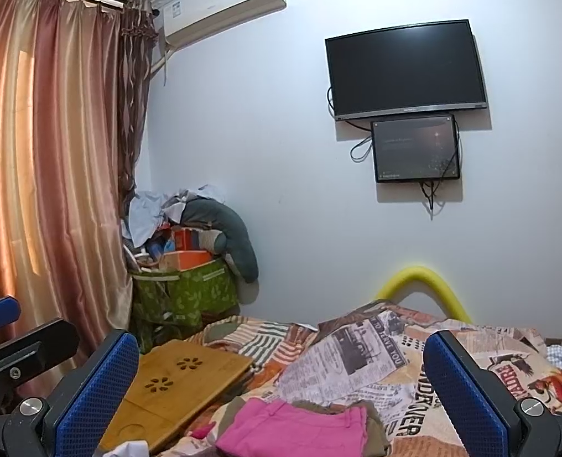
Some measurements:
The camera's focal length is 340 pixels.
Question: Give the pixel coordinates of a curtain. Write 'NOT_FOUND' for anything that's not in the picture.
Answer: 13,177

Question: Do you see a wooden lap tray anywhere?
Answer: Yes.

